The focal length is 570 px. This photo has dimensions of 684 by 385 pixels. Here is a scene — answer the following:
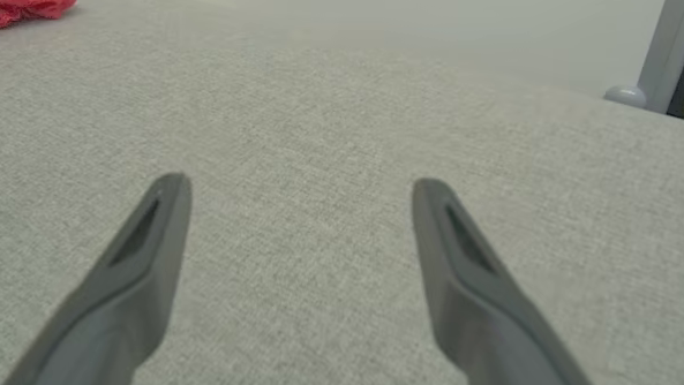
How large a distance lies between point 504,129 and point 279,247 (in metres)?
0.136

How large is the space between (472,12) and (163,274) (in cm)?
59.5

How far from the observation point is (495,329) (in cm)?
7.8

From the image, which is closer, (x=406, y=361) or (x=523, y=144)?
(x=406, y=361)

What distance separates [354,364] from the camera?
0.165 m

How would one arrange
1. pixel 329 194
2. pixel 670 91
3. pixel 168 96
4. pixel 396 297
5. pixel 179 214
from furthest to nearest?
pixel 670 91 → pixel 168 96 → pixel 329 194 → pixel 396 297 → pixel 179 214

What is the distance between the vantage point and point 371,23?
0.688 m

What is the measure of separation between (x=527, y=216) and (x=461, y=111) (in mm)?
89

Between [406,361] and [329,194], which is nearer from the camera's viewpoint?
[406,361]

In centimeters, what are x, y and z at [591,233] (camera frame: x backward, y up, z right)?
(-21.4, -1.5, 9.1)

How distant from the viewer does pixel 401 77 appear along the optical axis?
0.330 meters

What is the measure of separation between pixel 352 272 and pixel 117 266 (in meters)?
0.119

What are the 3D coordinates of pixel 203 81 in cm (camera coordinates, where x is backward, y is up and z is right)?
(-31.1, 6.3, -7.8)

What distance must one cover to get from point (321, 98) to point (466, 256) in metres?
0.217

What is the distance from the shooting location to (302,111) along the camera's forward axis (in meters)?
0.284

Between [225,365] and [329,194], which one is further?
[329,194]

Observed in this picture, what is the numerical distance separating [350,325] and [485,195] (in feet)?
0.282

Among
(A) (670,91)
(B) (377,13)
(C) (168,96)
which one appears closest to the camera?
(C) (168,96)

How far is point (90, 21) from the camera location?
15.66 inches

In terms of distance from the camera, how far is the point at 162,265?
0.085m

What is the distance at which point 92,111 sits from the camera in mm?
279

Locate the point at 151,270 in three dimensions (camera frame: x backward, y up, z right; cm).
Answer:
(-8.2, -1.1, -2.8)

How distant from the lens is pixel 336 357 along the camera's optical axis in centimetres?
16.7
